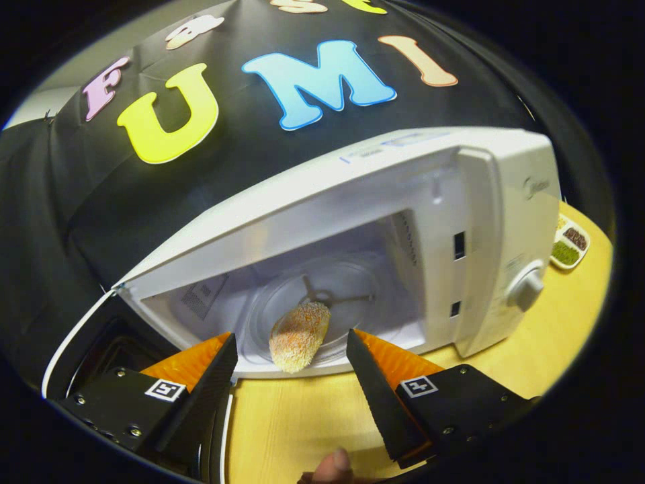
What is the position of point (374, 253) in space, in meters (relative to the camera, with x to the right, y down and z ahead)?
(0.093, 0.022, 0.374)

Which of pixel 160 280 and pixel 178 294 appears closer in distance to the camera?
pixel 160 280

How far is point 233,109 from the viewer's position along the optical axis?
15.77 inches

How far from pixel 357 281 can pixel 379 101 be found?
1.602 ft

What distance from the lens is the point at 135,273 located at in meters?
0.15

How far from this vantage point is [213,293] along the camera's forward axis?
32.2cm

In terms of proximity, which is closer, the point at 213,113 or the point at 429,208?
the point at 429,208

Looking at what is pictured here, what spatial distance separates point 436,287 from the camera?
140 millimetres

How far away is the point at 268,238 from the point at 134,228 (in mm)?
622

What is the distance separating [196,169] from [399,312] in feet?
1.81

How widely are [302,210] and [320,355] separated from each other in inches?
7.75

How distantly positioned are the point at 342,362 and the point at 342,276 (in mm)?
174

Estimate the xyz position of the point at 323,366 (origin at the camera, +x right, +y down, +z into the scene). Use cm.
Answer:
(0.7, 15.4, 19.9)

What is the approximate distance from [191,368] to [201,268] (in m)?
0.08

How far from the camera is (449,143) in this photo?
0.09 meters

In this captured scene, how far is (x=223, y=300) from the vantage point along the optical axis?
1.099 feet

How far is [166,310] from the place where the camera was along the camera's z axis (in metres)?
0.19

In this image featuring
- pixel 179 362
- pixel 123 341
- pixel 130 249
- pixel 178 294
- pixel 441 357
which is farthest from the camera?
pixel 130 249

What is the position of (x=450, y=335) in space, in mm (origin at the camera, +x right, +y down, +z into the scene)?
(131, 101, 167)

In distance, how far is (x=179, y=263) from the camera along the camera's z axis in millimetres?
129

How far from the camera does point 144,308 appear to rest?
0.516ft

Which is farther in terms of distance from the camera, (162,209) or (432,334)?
(162,209)

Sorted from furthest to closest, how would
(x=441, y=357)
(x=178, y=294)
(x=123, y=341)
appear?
(x=178, y=294), (x=441, y=357), (x=123, y=341)
